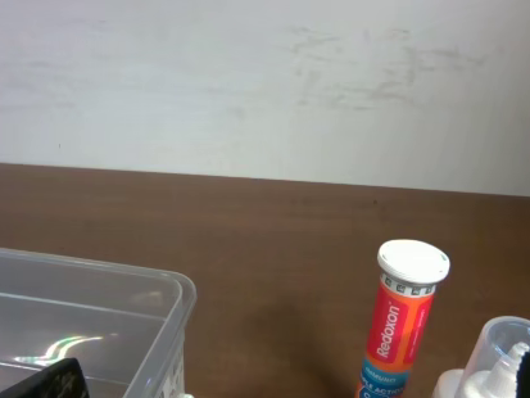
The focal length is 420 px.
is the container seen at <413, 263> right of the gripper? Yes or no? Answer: yes
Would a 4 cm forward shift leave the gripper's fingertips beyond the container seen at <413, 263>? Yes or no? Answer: no
